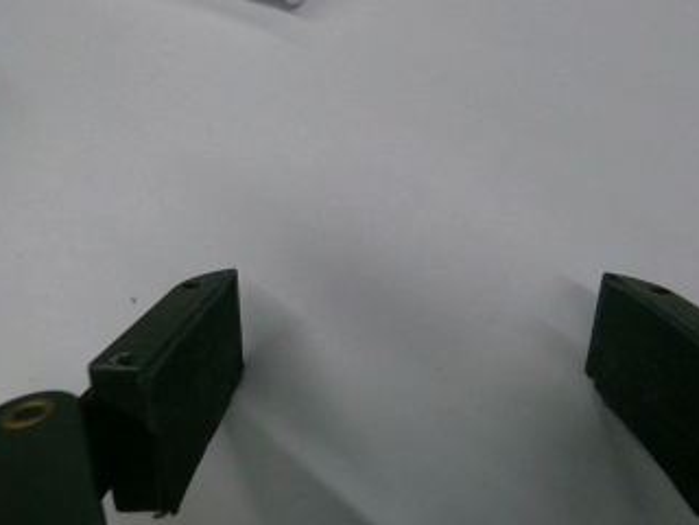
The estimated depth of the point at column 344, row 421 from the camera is 9.7 centimeters.
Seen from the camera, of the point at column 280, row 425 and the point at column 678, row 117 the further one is the point at column 678, row 117.
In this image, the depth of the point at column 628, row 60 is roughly 14.7 centimeters.
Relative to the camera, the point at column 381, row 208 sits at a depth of 10.7 centimeters.
